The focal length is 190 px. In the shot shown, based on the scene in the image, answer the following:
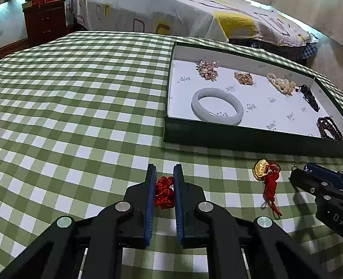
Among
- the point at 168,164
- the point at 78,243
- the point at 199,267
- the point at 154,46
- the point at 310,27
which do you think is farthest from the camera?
the point at 310,27

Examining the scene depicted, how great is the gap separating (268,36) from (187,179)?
0.800 meters

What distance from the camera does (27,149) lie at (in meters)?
0.160

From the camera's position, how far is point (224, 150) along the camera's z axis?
7.76 inches

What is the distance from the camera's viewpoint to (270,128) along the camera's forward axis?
22.9 cm

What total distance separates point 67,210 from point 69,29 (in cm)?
231.0

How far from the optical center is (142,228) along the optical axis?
0.235ft

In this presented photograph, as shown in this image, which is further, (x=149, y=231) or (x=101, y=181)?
(x=101, y=181)

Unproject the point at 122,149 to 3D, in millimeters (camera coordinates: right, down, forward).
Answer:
(-48, 10, 182)

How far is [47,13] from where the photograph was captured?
4.114 ft

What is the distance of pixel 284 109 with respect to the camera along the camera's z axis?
0.872ft

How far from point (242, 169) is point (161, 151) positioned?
84mm

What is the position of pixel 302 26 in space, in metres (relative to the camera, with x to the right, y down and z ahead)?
(1.185, -0.959, 1.147)

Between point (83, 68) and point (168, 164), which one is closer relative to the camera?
point (168, 164)

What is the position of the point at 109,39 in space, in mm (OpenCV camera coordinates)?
(-141, -225, 367)

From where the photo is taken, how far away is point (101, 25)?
103.3 cm

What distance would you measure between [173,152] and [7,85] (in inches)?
12.23

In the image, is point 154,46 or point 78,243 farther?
point 154,46

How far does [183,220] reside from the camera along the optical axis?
0.251 feet

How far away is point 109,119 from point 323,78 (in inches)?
28.27

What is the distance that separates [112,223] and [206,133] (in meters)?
0.130

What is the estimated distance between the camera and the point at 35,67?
0.272 meters

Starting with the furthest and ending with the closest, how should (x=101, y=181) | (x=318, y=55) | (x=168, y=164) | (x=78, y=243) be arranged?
(x=318, y=55)
(x=168, y=164)
(x=101, y=181)
(x=78, y=243)
